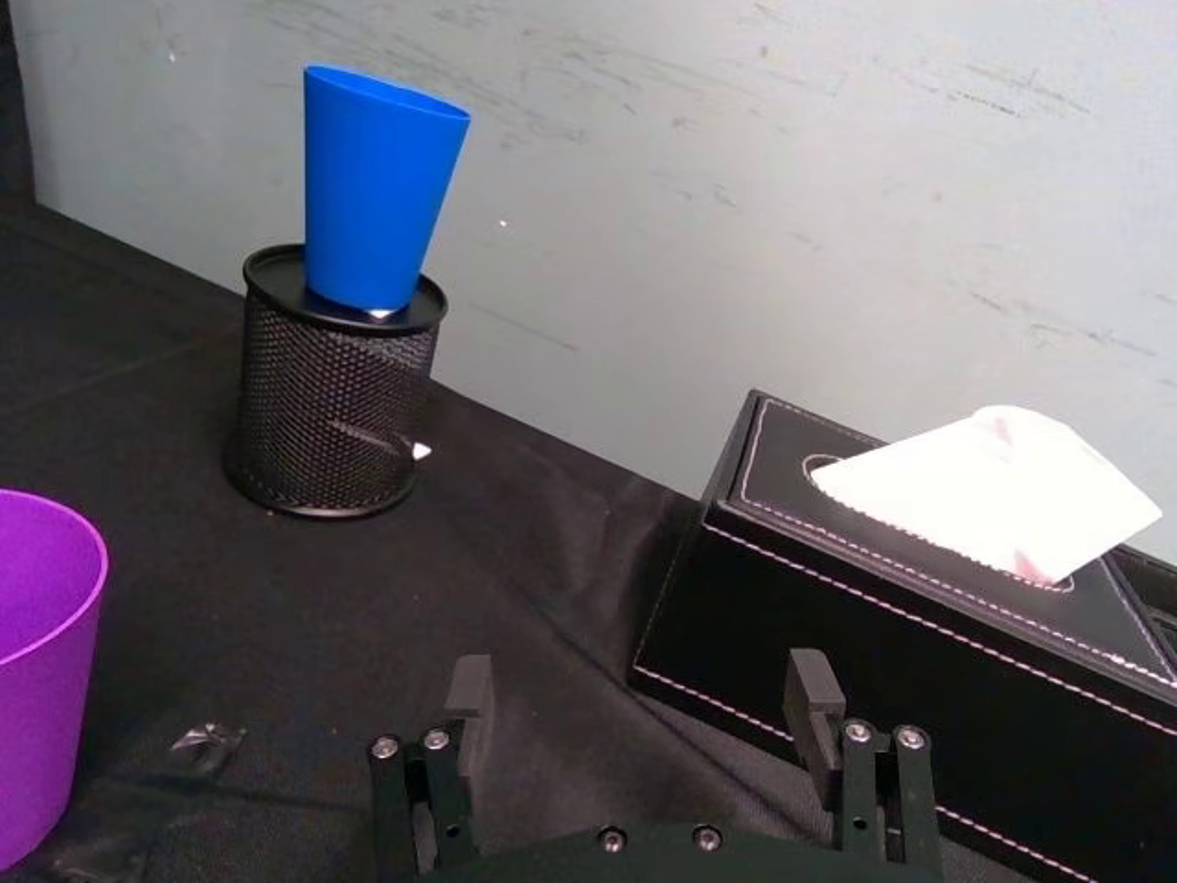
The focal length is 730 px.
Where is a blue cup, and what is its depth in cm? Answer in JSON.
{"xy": [377, 188], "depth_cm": 26.8}
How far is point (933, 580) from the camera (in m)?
0.25
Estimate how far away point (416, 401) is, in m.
0.33
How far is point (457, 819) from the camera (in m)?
0.12
